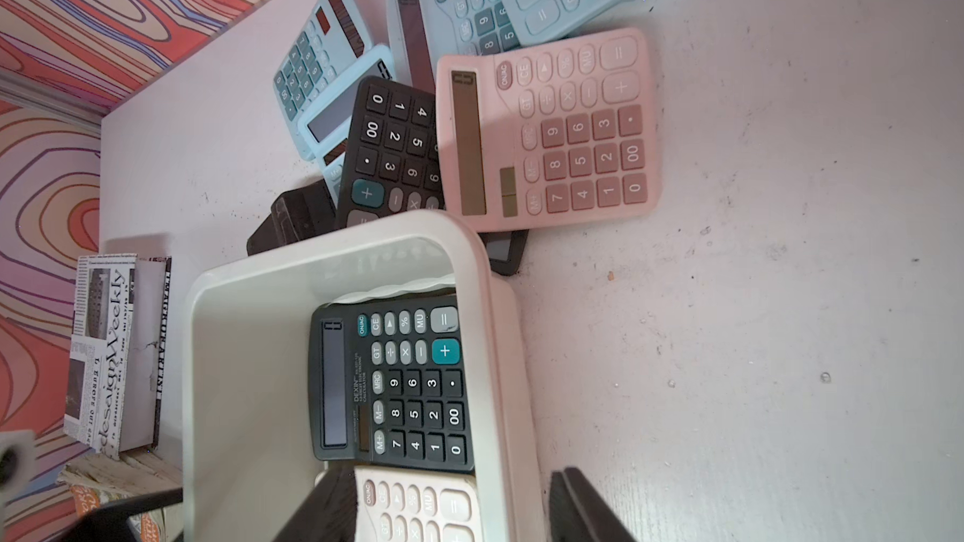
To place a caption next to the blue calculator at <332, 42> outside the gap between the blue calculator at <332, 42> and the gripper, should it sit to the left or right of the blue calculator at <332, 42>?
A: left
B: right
A
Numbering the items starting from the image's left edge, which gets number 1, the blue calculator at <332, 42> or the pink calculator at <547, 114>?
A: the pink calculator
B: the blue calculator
B
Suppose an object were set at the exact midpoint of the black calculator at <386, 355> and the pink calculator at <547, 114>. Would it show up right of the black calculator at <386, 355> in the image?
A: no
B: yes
B
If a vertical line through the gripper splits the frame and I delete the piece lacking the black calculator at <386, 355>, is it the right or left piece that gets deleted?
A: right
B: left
A
